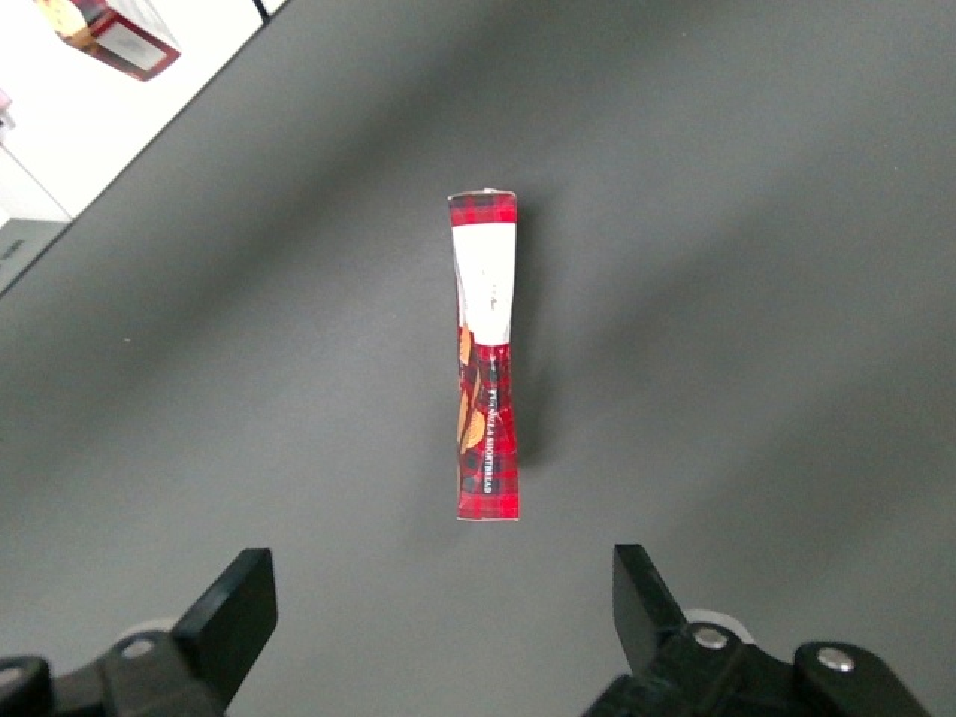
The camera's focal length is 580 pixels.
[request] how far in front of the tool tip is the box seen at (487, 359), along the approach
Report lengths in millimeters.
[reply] The gripper's remaining advance to be level with the box seen at (487, 359) is 200 mm.
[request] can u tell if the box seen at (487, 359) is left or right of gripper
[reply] To center on the box seen at (487, 359), the arm must translate right.
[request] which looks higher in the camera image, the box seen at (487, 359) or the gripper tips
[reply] In the camera image, the box seen at (487, 359) appears higher than the gripper tips.
